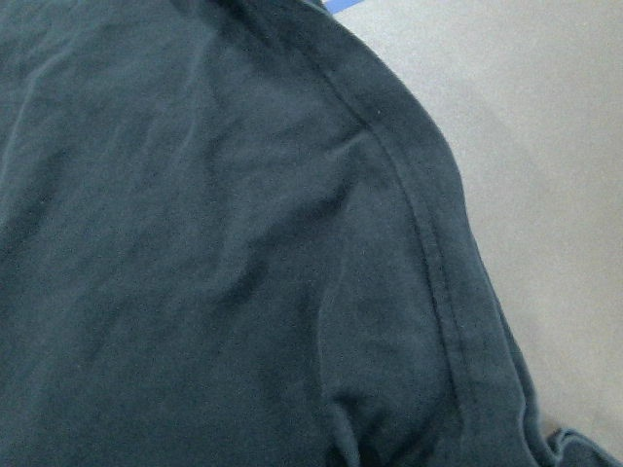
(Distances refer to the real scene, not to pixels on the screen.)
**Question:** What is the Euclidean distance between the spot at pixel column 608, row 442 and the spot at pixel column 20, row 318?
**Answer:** Just about 234 millimetres.

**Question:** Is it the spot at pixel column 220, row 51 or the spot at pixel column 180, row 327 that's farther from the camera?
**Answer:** The spot at pixel column 220, row 51 is further away.

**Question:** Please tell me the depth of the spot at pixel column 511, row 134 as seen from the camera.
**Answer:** It's 197 millimetres away.

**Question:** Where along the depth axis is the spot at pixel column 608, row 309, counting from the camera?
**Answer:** Close to 165 millimetres.

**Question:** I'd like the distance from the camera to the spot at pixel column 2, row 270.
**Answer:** It's about 207 millimetres away.

